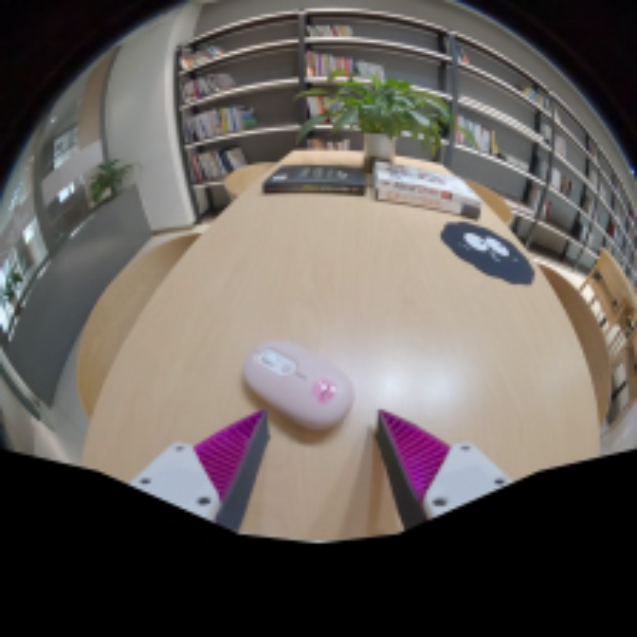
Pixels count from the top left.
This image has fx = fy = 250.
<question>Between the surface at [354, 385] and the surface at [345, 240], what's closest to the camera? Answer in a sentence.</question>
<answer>Of the surface at [354, 385] and the surface at [345, 240], nearest the camera position is the surface at [354, 385].</answer>
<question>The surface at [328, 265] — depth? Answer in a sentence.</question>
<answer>In camera coordinates, the surface at [328, 265] has a depth of 13.5 inches.</answer>
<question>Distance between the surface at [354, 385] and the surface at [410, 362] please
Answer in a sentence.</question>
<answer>The actual distance between the surface at [354, 385] and the surface at [410, 362] is close to 2.5 inches.</answer>
